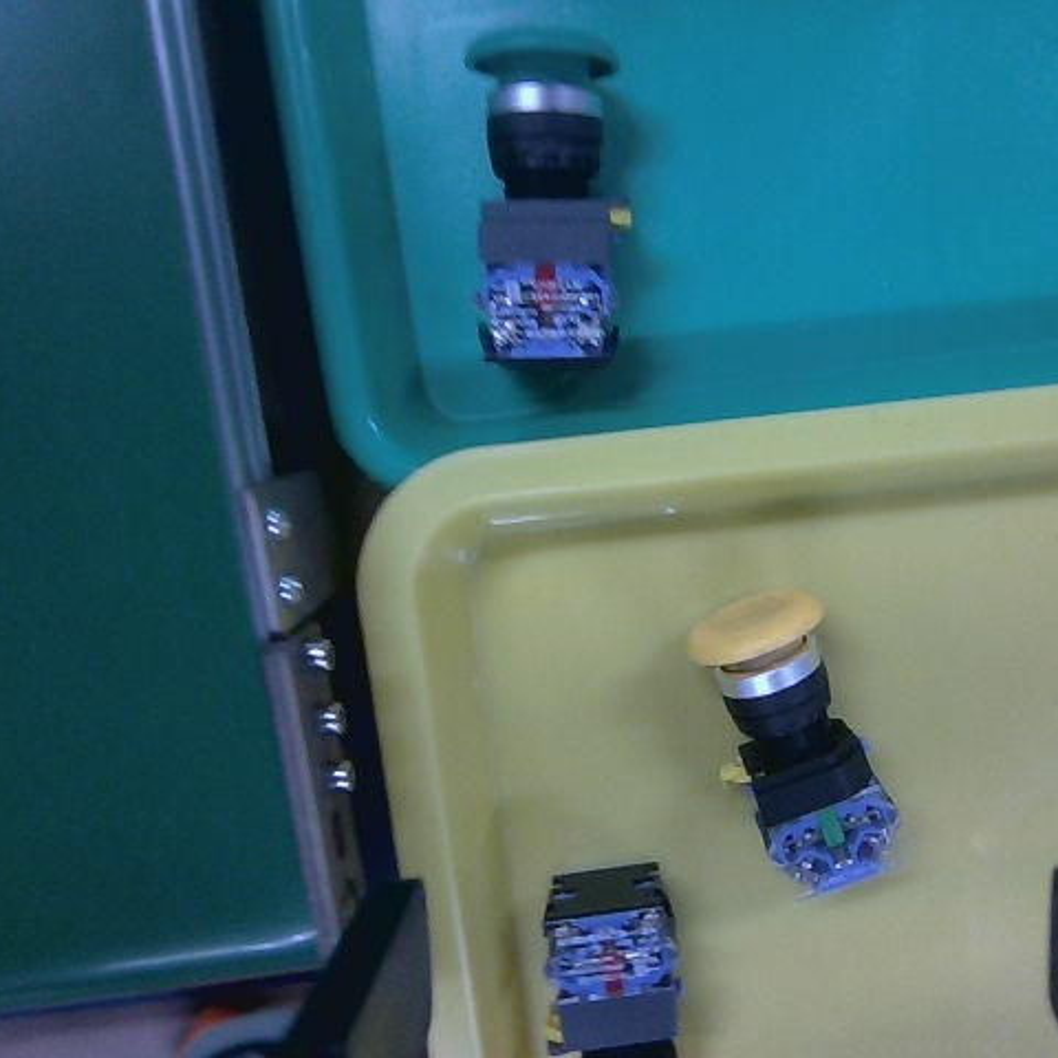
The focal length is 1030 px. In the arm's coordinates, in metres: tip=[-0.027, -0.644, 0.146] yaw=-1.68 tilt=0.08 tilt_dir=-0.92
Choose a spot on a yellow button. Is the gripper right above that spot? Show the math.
Yellow button: at (768, 622)
Going straight down, the gripper lands at: (671, 702)
Gap right in the image ≈ 0.025 m
Gap up in the image ≈ 0.026 m
Image right, in the arm's axes = (cos(yaw), sin(yaw)) = (cos(-1.68), sin(-1.68)) = (-0.109, -0.994)
Image up, in the arm's axes = (-sin(yaw), cos(yaw)) = (0.994, -0.109)
Move = gap right * image right + gap up * image up = 0.025 * (-0.109, -0.994) + 0.026 * (0.994, -0.109) = (0.023, -0.028) m
Target = tip + move = (-0.027, -0.644) + (0.023, -0.028) = (-0.004, -0.672) m
Distance to move = sqrt(0.023^2 + (-0.028)^2) = 0.036 m
Lined up (within 0.02 m)? 0.036 >= 0.02, so no
